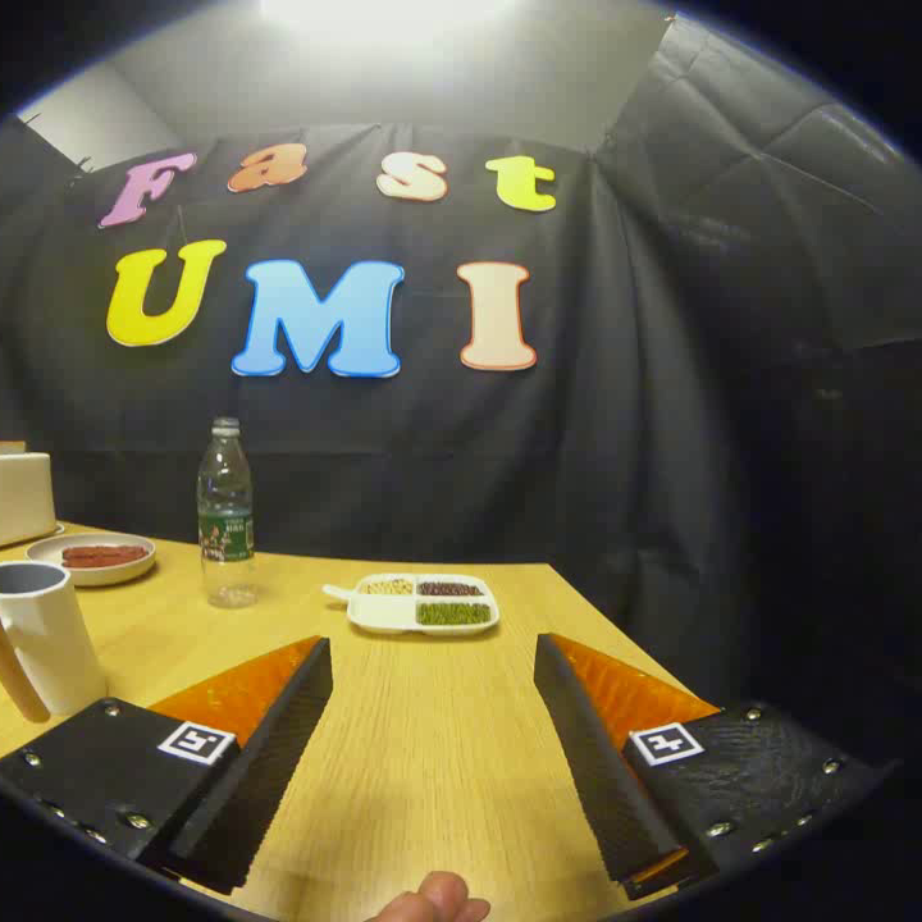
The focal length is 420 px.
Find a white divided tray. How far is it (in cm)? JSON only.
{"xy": [384, 612], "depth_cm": 36.9}
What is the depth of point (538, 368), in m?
0.848
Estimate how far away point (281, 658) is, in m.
0.123
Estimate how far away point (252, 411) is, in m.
0.772
